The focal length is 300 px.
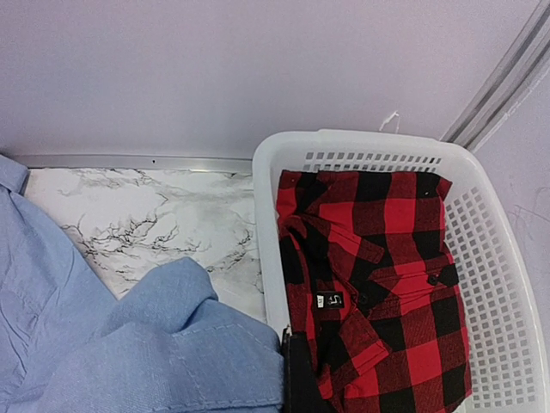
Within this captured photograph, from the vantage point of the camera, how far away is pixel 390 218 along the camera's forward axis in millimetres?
300

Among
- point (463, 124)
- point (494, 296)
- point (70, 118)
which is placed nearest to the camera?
point (494, 296)

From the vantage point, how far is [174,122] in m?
0.314

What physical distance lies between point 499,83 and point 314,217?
263 mm

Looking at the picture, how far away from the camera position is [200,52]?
0.240m

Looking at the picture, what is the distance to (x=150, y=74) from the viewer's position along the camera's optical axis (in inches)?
10.00

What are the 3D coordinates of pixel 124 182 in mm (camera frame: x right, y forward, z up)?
(-170, 322, 25)

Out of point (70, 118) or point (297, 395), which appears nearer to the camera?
point (297, 395)

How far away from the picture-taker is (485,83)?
0.846 feet

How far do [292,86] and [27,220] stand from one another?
339 mm

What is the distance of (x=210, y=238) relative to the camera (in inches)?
12.05

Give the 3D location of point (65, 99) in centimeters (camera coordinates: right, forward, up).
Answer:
(-22.4, 26.1, 11.6)

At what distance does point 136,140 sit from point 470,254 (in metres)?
0.418

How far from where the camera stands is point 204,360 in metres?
0.077

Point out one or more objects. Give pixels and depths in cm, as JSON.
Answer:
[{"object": "red-and-black plaid garment", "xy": [378, 284], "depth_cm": 27.5}, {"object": "white plastic basket", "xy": [369, 144], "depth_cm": 26.6}]

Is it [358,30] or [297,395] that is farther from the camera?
[358,30]

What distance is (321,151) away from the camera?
261mm

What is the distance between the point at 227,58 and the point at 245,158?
13.9 cm
